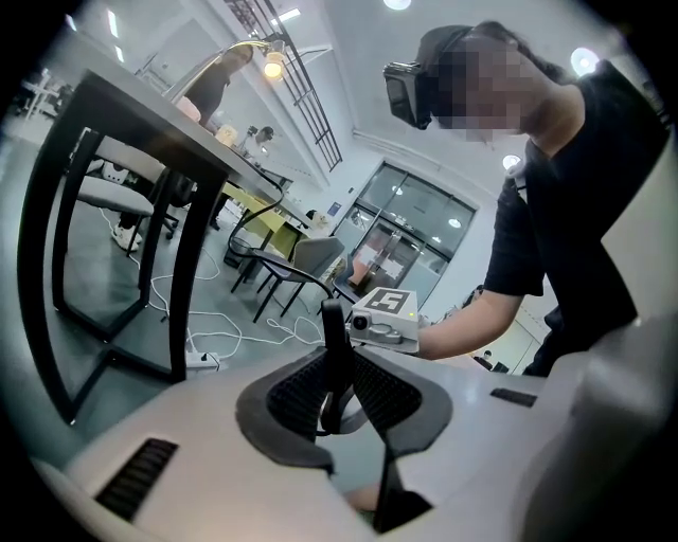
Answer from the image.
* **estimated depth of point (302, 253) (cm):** 97
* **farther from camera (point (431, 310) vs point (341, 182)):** point (341, 182)
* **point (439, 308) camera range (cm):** 376
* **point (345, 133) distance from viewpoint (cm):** 433
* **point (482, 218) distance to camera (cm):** 360
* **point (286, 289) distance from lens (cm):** 198
